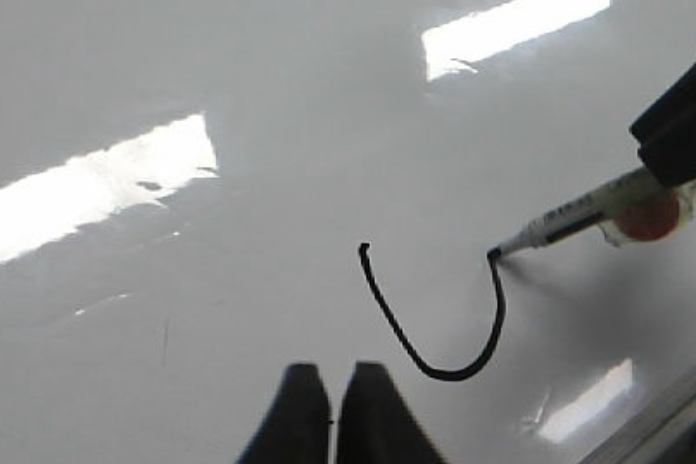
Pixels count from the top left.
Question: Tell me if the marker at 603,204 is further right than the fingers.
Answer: yes

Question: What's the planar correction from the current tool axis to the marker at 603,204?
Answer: right 0.120 m / down 0.066 m

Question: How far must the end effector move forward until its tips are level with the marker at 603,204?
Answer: ~0.242 m

